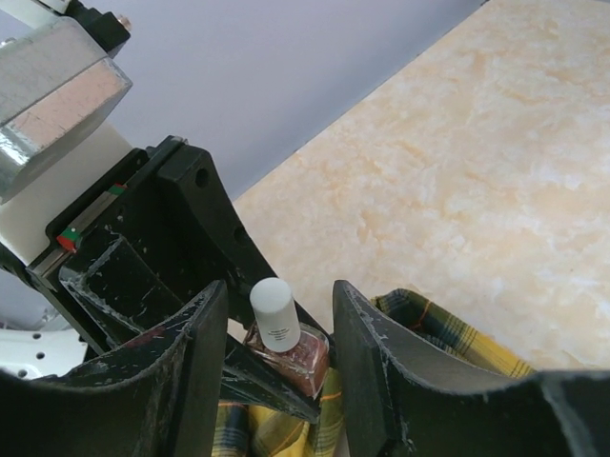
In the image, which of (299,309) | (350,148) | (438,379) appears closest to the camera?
(438,379)

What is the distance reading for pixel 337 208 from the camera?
0.555m

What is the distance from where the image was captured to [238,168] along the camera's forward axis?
70.4 centimetres

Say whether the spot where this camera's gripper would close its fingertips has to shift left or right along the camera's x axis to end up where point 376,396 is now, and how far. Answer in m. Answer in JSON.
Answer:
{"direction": "right", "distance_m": 0.021}

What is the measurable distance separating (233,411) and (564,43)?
0.605 meters

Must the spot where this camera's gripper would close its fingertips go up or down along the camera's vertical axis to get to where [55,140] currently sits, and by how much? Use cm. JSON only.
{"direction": "up", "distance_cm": 4.3}

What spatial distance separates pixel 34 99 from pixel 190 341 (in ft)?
0.227

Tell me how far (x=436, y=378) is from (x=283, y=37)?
63.1 centimetres

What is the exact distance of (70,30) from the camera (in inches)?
4.13

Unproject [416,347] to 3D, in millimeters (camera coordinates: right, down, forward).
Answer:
(23, 25, 87)

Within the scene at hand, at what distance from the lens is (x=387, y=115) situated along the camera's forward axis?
617mm

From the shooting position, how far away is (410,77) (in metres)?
0.643

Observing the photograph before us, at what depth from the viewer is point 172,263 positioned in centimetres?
17.5

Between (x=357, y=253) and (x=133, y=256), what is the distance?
38.4 centimetres

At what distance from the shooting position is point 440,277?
1.446 ft

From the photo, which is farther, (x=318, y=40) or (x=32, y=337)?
(x=318, y=40)

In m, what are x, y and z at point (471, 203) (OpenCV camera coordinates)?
(0.189, -0.029, 0.475)

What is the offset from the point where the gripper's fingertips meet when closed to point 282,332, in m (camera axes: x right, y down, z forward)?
(0.000, 0.018, 0.007)

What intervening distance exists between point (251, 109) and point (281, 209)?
0.587 ft

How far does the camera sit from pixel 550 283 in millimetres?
392

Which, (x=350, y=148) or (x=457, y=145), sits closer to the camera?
(x=457, y=145)

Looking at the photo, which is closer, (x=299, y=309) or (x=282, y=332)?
(x=282, y=332)

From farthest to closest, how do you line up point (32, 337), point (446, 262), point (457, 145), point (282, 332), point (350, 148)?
point (350, 148)
point (457, 145)
point (446, 262)
point (32, 337)
point (282, 332)

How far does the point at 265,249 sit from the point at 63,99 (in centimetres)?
47.4

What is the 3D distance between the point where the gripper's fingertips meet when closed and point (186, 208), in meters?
0.049

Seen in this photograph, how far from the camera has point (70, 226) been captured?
138 mm

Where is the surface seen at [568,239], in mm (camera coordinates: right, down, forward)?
(257, 11, 408)
